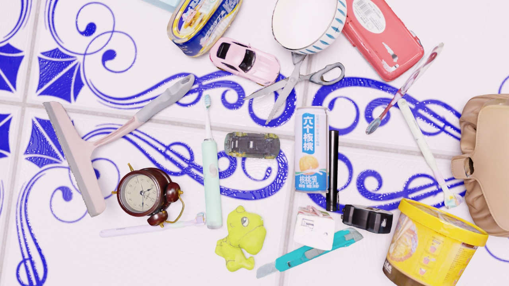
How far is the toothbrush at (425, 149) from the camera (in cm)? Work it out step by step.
Edges: (397, 101), (457, 205)
Actual size parallel to the image plane ≈ 18.9 cm
Size in pixels = √((457 - 397)² + (205 - 101)²) = 120 px
Focal length ≈ 360 px
Distance from the camera = focal length × actual size / size in pixels = 360 × 18.9 / 120 = 56.7 cm
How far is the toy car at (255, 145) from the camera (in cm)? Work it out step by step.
Edges: (224, 143), (279, 146)
Actual size parallel to the image plane ≈ 9.1 cm
Size in pixels = √((279 - 224)² + (146 - 143)²) = 55 px
Distance from the camera = focal length × actual size / size in pixels = 360 × 9.1 / 55 = 59.6 cm
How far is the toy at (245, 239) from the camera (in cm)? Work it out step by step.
Edges: (253, 212), (229, 271)
Actual size parallel to the image plane ≈ 10.4 cm
Size in pixels = √((253 - 229)² + (271 - 212)²) = 64 px
Distance from the camera = focal length × actual size / size in pixels = 360 × 10.4 / 64 = 58.5 cm
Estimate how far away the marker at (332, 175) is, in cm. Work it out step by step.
Edges: (332, 130), (332, 211)
Actual size parallel to the image plane ≈ 13.2 cm
Size in pixels = 211 - 130 = 81 px
Distance from the camera = focal length × actual size / size in pixels = 360 × 13.2 / 81 = 58.7 cm
